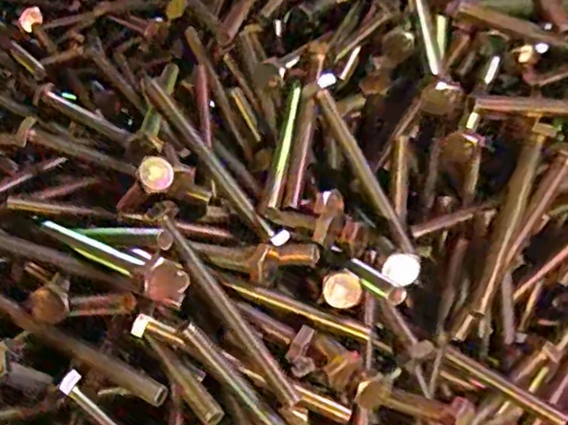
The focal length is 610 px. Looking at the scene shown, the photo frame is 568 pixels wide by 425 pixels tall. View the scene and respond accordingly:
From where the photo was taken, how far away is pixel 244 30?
387 millimetres

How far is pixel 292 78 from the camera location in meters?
0.36

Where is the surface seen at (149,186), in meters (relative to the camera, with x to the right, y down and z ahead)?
(-0.062, -0.011, 0.268)

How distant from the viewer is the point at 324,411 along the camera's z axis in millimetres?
275

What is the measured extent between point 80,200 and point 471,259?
0.657 ft

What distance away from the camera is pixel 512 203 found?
33.0 centimetres

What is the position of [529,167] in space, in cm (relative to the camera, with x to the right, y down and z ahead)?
(11.0, -1.9, 33.8)

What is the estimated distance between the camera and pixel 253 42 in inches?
15.24

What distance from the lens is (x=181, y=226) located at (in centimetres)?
29.3

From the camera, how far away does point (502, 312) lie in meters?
0.36

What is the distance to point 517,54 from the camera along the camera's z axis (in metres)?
0.38

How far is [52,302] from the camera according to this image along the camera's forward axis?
0.26 m

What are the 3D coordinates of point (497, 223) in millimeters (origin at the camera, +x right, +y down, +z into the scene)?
(95, 7, 330)
